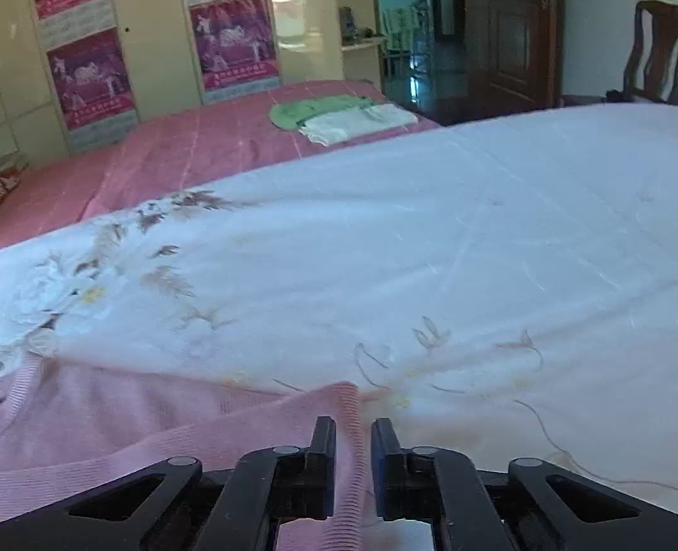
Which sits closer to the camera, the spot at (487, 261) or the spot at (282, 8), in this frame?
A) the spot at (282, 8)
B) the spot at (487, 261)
B
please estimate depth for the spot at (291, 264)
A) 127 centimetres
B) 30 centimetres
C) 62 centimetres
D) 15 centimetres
B
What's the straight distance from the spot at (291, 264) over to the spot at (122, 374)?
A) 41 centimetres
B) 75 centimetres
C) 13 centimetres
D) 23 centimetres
C
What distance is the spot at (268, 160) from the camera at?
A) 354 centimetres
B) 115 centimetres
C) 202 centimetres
B
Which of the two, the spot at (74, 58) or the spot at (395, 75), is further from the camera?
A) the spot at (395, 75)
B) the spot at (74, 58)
A
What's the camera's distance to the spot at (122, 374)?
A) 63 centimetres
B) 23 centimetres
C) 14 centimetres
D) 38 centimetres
B
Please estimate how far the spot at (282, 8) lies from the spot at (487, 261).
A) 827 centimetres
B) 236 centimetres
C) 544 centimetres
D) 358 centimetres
B
